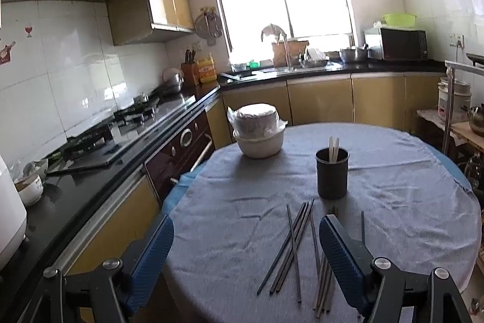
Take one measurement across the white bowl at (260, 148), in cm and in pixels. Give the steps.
Physical span ≈ 14.8 cm
Opposite edges: (238, 145), (282, 142)
Span in pixels = sqrt((282 - 238)^2 + (145 - 142)^2) = 44 px
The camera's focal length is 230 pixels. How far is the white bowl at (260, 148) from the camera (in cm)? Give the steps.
Depth = focal length * physical span / span in pixels = 230 * 14.8 / 44 = 77.4 cm
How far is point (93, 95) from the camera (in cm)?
101.2
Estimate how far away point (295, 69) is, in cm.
150.9
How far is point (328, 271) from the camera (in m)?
0.34
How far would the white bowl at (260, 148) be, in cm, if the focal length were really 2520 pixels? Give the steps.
Depth = focal length * physical span / span in pixels = 2520 * 14.8 / 44 = 847.6 cm
